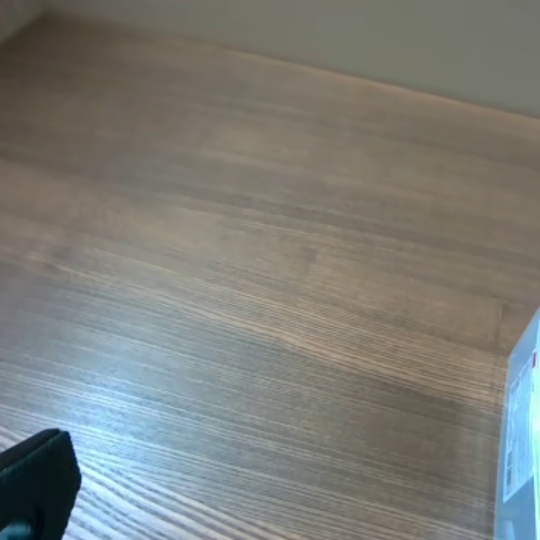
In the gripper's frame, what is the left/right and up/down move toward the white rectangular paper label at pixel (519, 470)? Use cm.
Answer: 11.3 to the right, 14.5 down
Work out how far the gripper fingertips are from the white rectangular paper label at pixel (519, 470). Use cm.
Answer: 22.6
